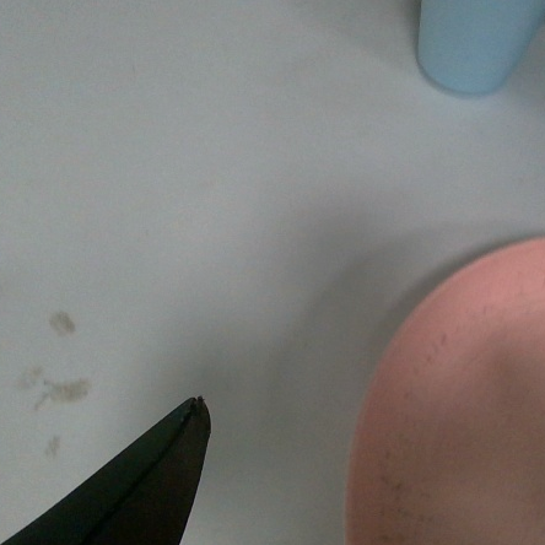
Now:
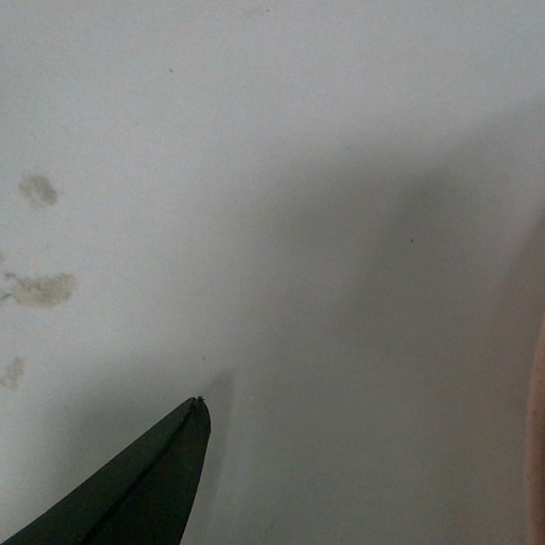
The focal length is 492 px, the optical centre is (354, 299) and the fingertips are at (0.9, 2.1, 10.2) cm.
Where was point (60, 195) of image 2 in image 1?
[77, 326]
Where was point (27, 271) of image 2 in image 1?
[58, 379]
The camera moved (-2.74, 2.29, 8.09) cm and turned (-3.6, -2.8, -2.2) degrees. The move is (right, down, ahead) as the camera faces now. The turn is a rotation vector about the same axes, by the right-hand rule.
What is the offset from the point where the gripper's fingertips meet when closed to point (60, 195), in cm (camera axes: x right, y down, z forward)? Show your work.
In image 1: (77, 326)
Lens distortion: small
With the camera's turn undone = (77, 326) rotated by (3.6, 2.8, 2.2) degrees = (108, 285)
Shift in y = 285 − 195 = 90 px
Pixels from centre = 285 − 299 = -14 px
Depth = (focal length × move down − pixels from centre × move ahead) ÷ shift = (492 × 2.29 − (-14) × 8.09) ÷ 90 = (1126.68 − (-113.26)) ÷ 90 = 1239.94 ÷ 90 = 13.8 cm
Right of the camera = (x − centre x) × depth ÷ focal length = (60 − 354) × 13.8 ÷ 492 = -8.2 cm
Down from the camera = (y − centre y) × depth ÷ focal length = (195 − 299) × 13.8 ÷ 492 = -2.9 cm
Offset = (right, down, depth) − fingertips = (-8.2, -2.9, 13.8) − (0.9, 2.1, 10.2) = (-9.1, -5.0, 3.6) cm
Between the fingers? no
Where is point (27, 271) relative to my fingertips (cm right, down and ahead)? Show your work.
In image 1: (58, 379)
Lens distortion: small
With the camera's turn undone = (58, 379) rotated by (3.6, 2.8, 2.2) degrees = (90, 335)
Shift in y = 335 − 271 = 64 px
Pixels from centre = 335 − 299 = 36 px
Depth = (focal length × move down − pixels from centre × move ahead) ÷ shift = (492 × 2.29 − 36 × 8.09) ÷ 64 = (1126.68 − 291.24) ÷ 64 = 835.44 ÷ 64 = 13.1 cm
Right of the camera = (x − centre x) × depth ÷ focal length = (27 − 354) × 13.1 ÷ 492 = -8.7 cm
Down from the camera = (y − centre y) × depth ÷ focal length = (271 − 299) × 13.1 ÷ 492 = -0.7 cm
Offset = (right, down, depth) − fingertips = (-8.7, -0.7, 13.1) − (0.9, 2.1, 10.2) = (-9.6, -2.8, 2.9) cm
Between the fingers? no
